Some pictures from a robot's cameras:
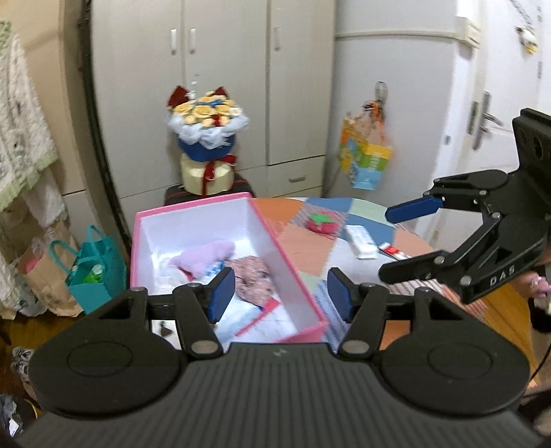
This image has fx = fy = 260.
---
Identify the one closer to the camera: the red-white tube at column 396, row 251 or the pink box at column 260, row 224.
The pink box
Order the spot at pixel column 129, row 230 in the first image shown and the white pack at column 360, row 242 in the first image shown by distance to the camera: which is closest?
The white pack at column 360, row 242 in the first image shown
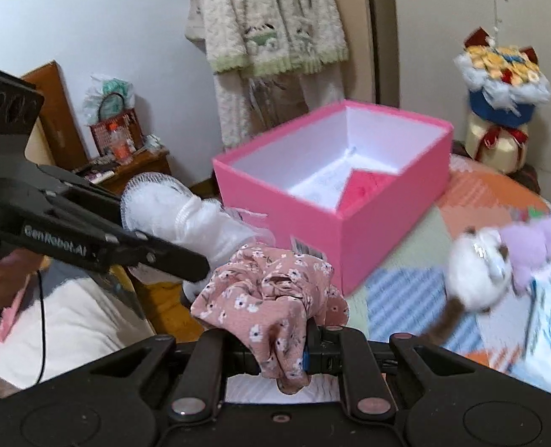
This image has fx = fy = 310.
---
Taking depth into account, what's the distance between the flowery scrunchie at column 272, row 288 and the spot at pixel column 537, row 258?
0.347 m
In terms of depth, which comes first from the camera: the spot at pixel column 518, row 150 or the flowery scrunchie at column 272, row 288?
The flowery scrunchie at column 272, row 288
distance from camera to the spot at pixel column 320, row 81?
1.260 m
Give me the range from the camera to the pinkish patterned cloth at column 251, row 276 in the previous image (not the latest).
0.389 m
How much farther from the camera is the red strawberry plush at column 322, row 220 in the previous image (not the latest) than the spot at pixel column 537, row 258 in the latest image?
0.274 m
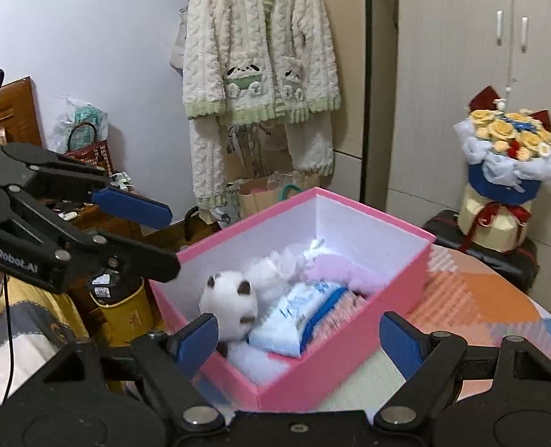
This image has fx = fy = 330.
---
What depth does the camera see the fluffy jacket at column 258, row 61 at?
0.982 m
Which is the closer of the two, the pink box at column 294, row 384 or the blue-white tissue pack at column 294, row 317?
The pink box
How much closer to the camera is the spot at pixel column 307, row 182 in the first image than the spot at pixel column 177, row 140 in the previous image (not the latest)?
0.216 m
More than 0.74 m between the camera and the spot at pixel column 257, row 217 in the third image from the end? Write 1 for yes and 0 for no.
0
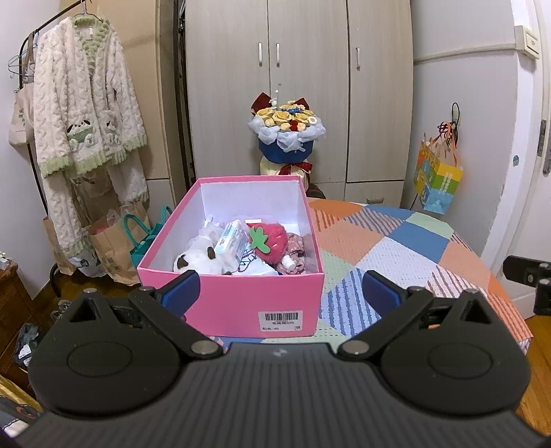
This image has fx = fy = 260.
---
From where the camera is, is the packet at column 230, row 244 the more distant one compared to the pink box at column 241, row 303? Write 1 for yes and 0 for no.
1
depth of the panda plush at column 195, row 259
0.332 m
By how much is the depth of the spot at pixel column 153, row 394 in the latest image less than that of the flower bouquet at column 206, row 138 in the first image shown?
0.700 m
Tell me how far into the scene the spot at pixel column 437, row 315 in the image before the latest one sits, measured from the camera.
0.414 m
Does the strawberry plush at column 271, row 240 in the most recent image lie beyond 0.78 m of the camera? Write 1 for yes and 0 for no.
0
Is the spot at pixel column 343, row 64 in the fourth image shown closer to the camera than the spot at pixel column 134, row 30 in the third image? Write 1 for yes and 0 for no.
1
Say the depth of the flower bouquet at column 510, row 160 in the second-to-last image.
0.570 m
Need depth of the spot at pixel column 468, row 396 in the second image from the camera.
0.049 m
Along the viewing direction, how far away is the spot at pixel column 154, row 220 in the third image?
0.229 m
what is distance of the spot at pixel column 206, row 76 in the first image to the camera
0.883 m
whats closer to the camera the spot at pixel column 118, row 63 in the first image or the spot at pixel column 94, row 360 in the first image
The spot at pixel column 94, row 360 in the first image
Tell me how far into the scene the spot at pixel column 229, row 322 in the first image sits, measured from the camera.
0.333 m
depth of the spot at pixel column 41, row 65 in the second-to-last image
1.051 m
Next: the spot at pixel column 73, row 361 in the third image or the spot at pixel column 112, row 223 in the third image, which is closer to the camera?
The spot at pixel column 73, row 361 in the third image
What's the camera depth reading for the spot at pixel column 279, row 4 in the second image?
0.955 m
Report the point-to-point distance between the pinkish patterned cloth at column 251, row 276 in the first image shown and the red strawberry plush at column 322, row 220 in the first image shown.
0.221 m
